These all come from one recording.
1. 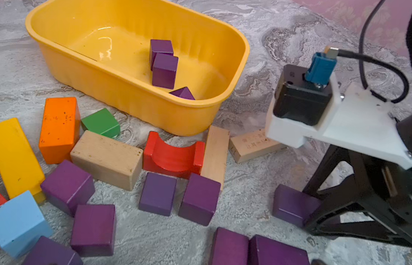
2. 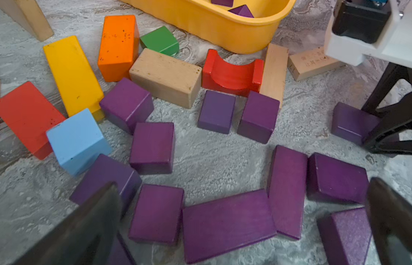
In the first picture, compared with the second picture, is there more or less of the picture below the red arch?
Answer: less
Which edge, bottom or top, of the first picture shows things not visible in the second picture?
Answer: top
